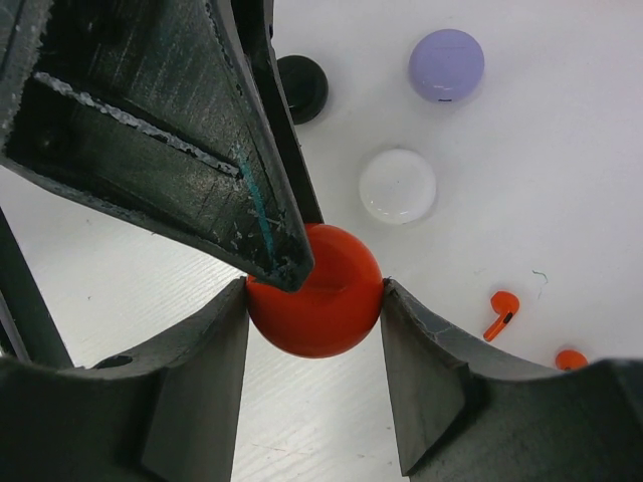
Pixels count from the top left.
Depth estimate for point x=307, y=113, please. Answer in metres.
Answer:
around 0.270 metres
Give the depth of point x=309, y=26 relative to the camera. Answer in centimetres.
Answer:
around 29.2 centimetres
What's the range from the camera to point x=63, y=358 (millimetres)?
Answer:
around 284 millimetres
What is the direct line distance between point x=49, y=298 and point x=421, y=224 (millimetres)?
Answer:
around 278 millimetres
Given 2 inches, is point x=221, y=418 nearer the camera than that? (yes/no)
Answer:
no
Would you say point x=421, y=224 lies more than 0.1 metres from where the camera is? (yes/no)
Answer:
yes
